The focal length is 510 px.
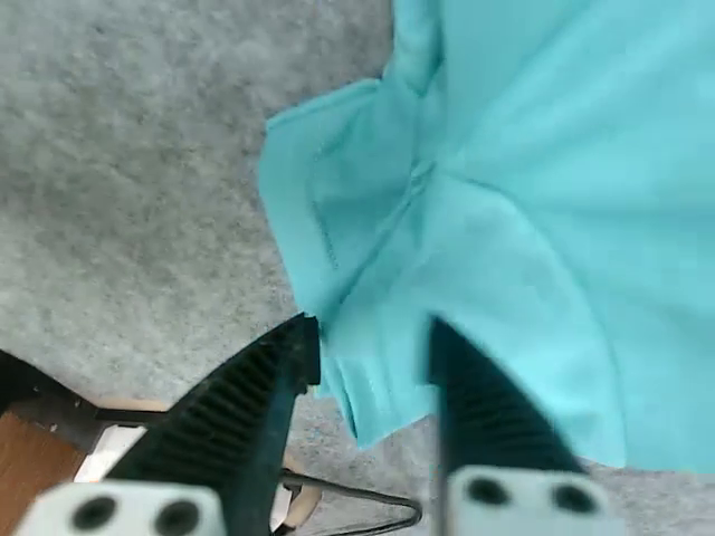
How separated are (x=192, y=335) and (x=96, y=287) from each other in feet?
0.125

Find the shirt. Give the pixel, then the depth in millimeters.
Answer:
[525, 200], 133 millimeters

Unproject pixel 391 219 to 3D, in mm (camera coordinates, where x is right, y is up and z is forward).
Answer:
(11, 11, 141)

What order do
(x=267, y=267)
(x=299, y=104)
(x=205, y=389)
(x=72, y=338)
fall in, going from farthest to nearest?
(x=72, y=338)
(x=267, y=267)
(x=299, y=104)
(x=205, y=389)

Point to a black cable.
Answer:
[361,493]

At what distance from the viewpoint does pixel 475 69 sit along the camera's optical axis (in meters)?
0.112

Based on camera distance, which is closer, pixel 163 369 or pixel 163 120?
pixel 163 120

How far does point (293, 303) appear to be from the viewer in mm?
173

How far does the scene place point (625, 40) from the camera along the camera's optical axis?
0.345 feet

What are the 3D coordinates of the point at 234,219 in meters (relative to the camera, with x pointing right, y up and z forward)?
(-0.036, 0.012, 0.153)

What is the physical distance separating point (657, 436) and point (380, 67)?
157mm

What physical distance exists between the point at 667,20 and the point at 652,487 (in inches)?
7.67

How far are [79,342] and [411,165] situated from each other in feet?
0.526

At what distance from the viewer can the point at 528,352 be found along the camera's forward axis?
161 mm

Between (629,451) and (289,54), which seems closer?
(289,54)

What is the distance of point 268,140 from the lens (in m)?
0.134

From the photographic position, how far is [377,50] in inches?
4.53

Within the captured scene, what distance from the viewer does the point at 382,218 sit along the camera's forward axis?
0.464ft

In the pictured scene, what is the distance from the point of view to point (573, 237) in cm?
13.8
